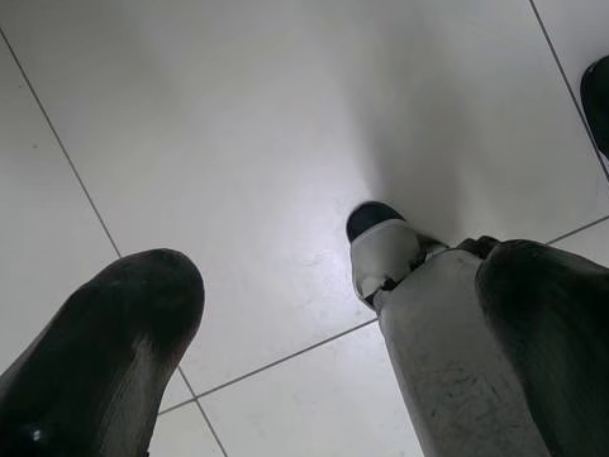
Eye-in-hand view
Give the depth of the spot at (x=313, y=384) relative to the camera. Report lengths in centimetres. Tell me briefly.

That's 63.3 centimeters.

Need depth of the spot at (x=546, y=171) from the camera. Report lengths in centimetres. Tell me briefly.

Depth: 56.7 centimeters.

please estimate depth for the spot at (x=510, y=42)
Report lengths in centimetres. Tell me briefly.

Approximately 55.2 centimeters.

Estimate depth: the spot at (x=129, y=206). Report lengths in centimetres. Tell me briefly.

The spot at (x=129, y=206) sits about 62.9 centimeters away.

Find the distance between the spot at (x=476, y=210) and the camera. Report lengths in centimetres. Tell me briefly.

Around 57.9 centimeters.

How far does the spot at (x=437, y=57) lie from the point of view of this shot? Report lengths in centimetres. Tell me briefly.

56.1 centimeters or so.

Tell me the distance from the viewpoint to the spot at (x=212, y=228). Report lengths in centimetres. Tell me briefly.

The spot at (x=212, y=228) sits about 61.8 centimeters away.

